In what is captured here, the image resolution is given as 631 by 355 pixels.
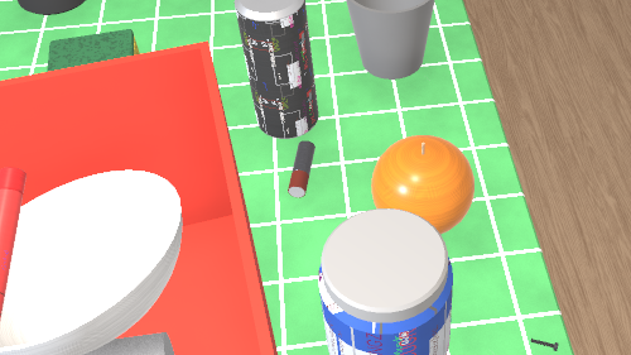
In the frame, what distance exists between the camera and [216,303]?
61.6cm

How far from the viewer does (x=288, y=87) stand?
26.56 inches

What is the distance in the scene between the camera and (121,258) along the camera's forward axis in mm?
573

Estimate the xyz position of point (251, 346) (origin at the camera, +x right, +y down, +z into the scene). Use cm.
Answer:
(-4.3, 11.5, 59.1)

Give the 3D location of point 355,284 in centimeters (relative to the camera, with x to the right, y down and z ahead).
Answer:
(2.4, 6.3, 50.2)

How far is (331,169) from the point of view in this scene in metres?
0.695

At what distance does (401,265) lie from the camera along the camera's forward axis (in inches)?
19.98

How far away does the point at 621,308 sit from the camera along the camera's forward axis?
1.540 metres

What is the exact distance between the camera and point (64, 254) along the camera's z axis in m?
0.581

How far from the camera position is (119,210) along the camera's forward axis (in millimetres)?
580

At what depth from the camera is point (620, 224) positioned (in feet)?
5.467
